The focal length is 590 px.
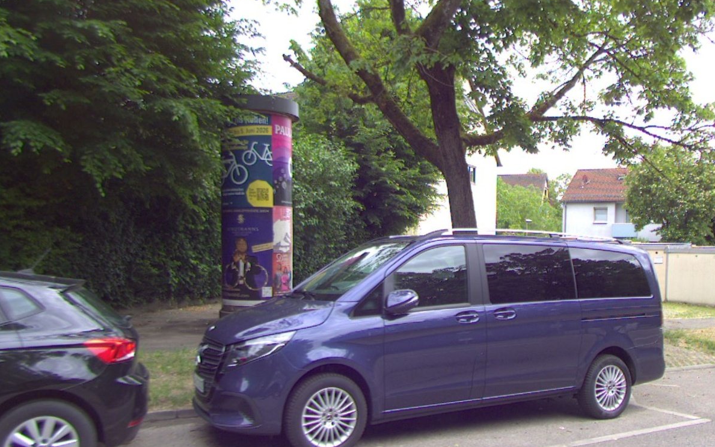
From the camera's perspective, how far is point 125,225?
12.5 meters

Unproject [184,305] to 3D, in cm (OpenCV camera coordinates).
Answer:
(-385, 180, 1380)

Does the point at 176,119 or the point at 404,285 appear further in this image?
the point at 176,119

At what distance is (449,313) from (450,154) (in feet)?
14.0

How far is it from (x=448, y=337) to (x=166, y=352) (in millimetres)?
4685

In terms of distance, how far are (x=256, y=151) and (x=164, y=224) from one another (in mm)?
3368

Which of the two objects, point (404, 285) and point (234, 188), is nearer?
point (404, 285)

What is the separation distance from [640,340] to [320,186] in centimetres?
1209

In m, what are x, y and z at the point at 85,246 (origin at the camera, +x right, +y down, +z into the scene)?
(-4.98, 0.44, 11.61)

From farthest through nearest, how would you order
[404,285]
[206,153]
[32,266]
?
[206,153], [32,266], [404,285]

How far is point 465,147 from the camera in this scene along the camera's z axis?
1107cm

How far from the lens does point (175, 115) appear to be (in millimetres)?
9502

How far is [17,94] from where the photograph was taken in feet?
34.3

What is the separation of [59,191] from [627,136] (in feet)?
35.0

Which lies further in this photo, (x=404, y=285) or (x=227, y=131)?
(x=227, y=131)

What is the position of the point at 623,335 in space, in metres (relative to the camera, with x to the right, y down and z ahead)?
(2.90, 1.16, 6.11)

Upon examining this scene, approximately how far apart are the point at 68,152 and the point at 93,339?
6567 millimetres

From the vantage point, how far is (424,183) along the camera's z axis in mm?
21374

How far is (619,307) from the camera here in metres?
6.17

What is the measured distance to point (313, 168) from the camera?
17.0 meters

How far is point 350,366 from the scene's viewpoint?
4.89 m

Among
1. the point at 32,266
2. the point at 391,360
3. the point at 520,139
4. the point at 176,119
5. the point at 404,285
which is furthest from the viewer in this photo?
the point at 32,266

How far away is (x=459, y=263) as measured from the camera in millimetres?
5681
